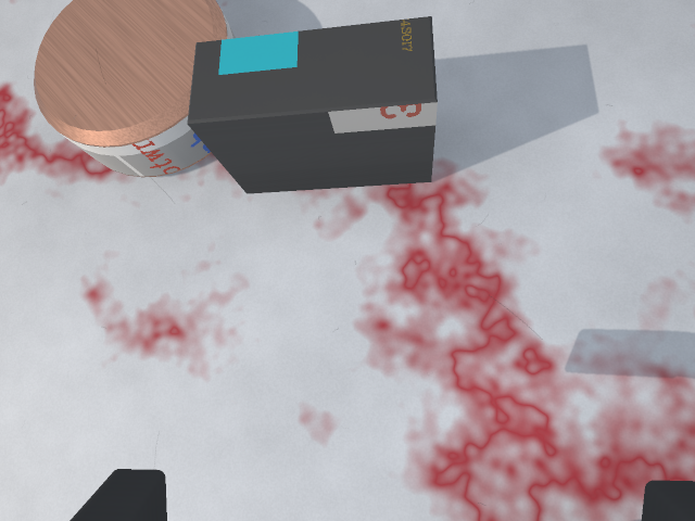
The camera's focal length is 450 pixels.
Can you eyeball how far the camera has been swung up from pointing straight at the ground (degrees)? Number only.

18

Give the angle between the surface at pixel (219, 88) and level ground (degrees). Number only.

0

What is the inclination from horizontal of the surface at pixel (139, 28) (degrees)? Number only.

0

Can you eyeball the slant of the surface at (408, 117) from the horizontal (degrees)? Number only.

90

